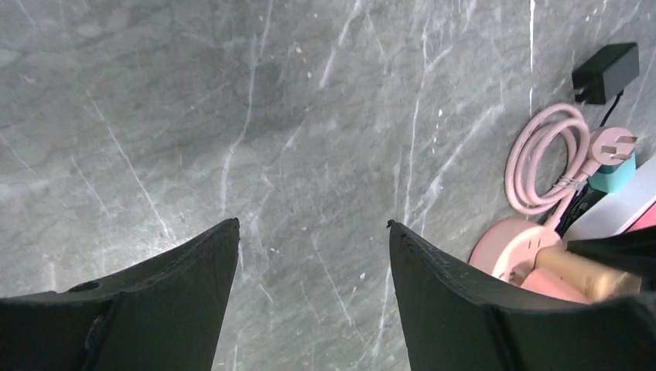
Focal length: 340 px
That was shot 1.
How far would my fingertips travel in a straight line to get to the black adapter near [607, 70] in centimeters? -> 31.4 cm
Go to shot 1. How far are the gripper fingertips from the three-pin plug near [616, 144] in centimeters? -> 33.6 cm
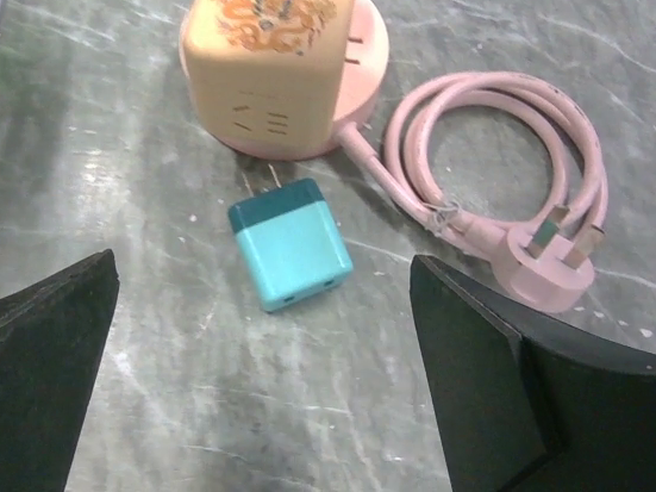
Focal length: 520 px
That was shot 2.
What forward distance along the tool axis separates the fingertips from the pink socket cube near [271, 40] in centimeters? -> 7.3 cm
